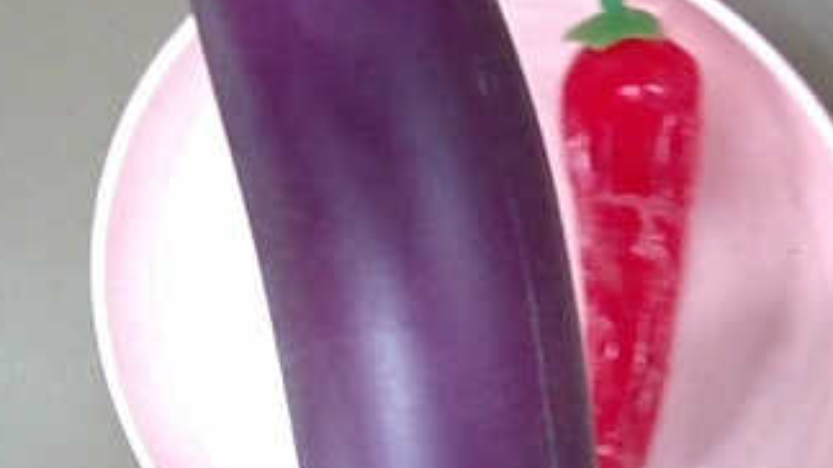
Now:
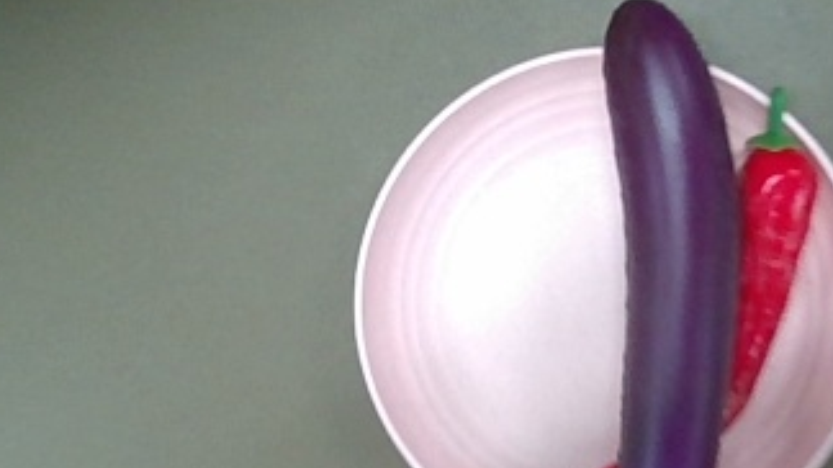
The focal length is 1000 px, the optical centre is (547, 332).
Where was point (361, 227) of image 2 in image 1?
[94, 198]
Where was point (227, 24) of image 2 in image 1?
out of view
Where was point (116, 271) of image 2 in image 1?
out of view
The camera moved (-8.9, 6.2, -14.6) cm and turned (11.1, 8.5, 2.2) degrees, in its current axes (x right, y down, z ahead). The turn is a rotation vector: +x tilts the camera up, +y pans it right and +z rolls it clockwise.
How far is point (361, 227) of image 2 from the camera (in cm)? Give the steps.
Same point in image 1: (94, 198)
Lens distortion: small
Without the rotation = (94, 198) rotated by (-11.1, -8.5, -2.2) degrees = (-98, 412)
Parallax in x = -98 - 361 = -459 px
Pixels from centre = -98 - 547 = -645 px
Depth = (focal length * move right - pixels from centre * move ahead) / parallax = (1000 * (-8.9) - (-645) * (-14.6)) / (-459) = (-8900 - 9417) / (-459) = -18317 / (-459) = 39.9 cm
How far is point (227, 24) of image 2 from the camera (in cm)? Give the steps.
Same point in image 1: out of view, so can't triangulate
Depth by eye: about 39.3 cm
